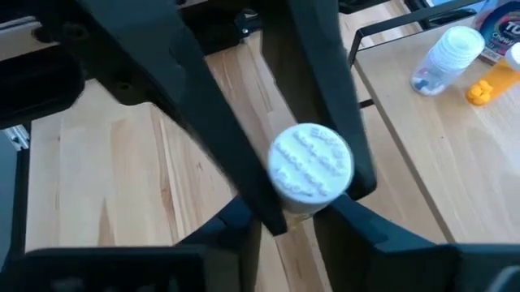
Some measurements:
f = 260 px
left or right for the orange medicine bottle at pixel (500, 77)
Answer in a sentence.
With the gripper as reference, the orange medicine bottle at pixel (500, 77) sits to the right.
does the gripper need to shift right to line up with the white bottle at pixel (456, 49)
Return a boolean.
true
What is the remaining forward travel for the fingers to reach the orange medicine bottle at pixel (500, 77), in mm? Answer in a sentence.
The axial distance from the jaws to the orange medicine bottle at pixel (500, 77) is 145 mm.
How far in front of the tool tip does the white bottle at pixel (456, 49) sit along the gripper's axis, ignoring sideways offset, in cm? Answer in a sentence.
In the gripper's forward direction, the gap from the tips to the white bottle at pixel (456, 49) measures 13.4 cm.
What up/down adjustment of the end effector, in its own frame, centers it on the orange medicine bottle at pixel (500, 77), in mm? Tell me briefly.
Go 32 mm up.
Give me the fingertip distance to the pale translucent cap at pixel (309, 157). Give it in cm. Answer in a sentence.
Right now, the pale translucent cap at pixel (309, 157) is 4.7 cm from the gripper tips.
